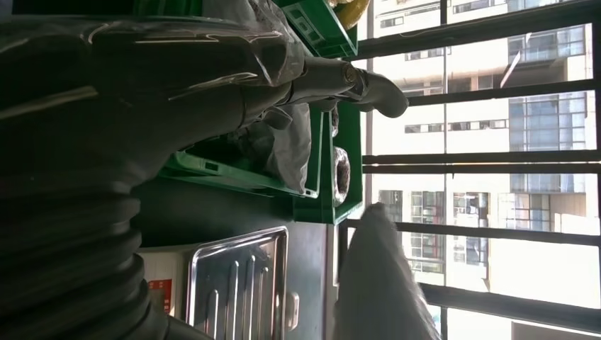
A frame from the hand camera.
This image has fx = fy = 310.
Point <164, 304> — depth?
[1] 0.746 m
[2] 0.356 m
2
